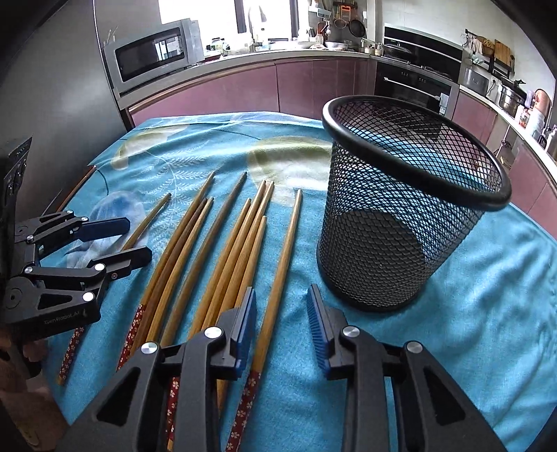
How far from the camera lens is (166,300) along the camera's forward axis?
0.412ft

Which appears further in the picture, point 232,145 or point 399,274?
point 232,145

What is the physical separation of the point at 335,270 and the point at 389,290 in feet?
0.108

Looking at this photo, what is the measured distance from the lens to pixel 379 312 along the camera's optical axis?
116 millimetres

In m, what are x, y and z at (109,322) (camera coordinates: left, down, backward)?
(0.133, 0.063, -0.118)

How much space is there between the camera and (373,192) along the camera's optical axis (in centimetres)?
6.8

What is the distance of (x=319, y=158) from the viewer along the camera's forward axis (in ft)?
0.706

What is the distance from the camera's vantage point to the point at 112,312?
12.3 centimetres

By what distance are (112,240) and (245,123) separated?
0.759 feet

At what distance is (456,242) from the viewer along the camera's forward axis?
0.218ft

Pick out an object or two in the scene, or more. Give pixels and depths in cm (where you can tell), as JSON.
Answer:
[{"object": "black mesh cup", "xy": [400, 216]}, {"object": "microwave", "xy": [153, 59]}, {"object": "chopsticks", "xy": [204, 252], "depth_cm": 14.9}]

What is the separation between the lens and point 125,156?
27.5 cm

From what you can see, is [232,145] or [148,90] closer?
[232,145]

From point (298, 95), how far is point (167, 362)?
133.4cm

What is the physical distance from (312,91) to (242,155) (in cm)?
126.7

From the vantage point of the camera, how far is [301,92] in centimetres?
104.1

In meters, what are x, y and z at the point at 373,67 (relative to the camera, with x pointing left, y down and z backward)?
(-0.908, -1.677, -1.407)
